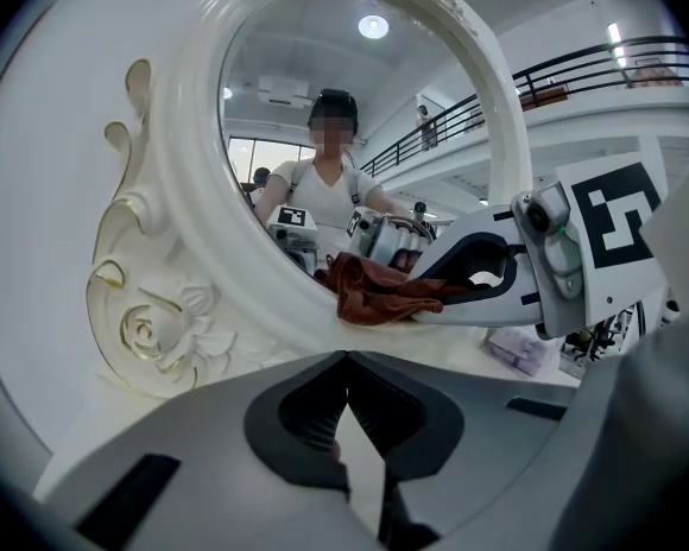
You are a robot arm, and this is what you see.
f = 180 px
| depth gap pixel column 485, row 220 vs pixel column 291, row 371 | 3.8cm |
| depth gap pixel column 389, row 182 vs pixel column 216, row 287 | 406.2cm |
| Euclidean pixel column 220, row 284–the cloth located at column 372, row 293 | 11.1cm |
